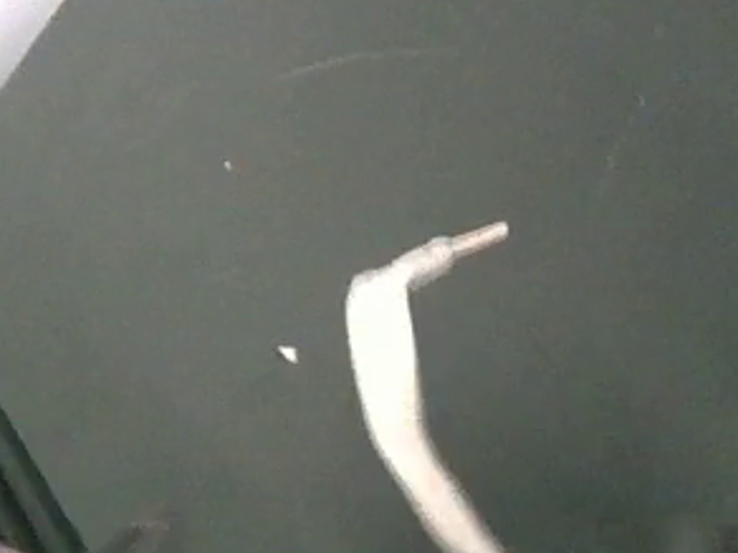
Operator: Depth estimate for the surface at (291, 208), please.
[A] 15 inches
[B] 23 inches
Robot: A
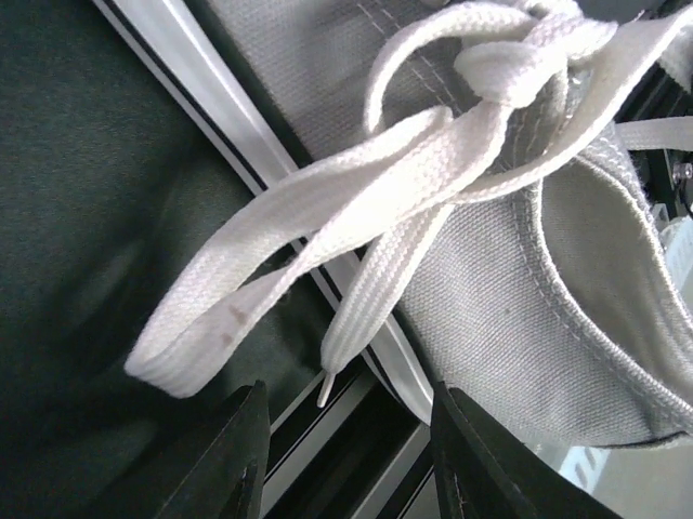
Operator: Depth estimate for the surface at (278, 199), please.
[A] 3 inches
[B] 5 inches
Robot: A
